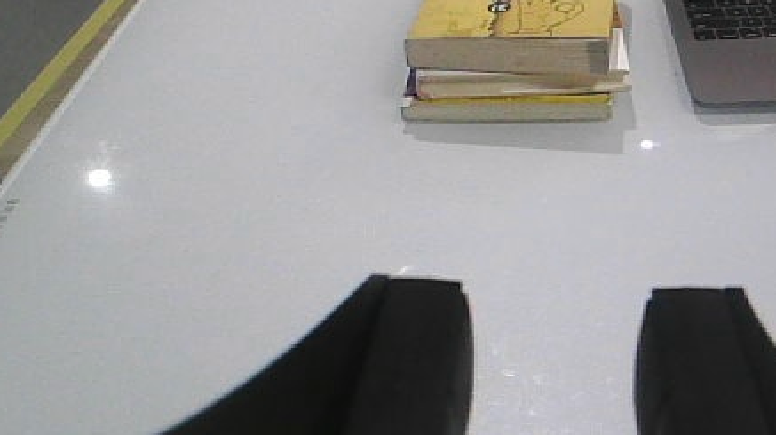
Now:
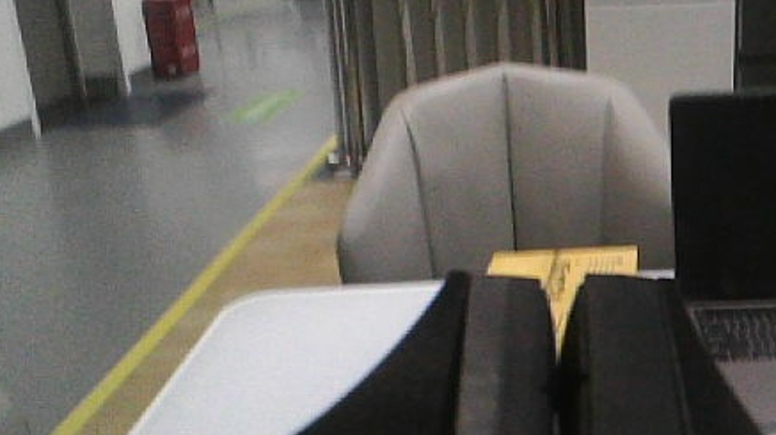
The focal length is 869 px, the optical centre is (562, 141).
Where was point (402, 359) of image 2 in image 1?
on the gripper
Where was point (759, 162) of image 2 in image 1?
out of view
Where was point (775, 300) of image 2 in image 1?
out of view
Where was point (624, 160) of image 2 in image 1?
out of view
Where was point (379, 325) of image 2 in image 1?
out of view
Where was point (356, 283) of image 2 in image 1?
out of view
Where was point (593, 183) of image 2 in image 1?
out of view
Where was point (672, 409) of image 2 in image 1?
on the gripper
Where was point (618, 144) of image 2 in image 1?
out of view
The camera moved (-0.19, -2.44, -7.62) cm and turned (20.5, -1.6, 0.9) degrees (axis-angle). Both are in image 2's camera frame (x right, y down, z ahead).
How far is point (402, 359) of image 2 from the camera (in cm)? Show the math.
Same point in image 1: it moves with the camera, so can't triangulate
Depth by eye ≈ 9.4 cm
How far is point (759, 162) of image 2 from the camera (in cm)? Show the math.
Same point in image 1: out of view, so can't triangulate
Depth by eye ≈ 86.2 cm
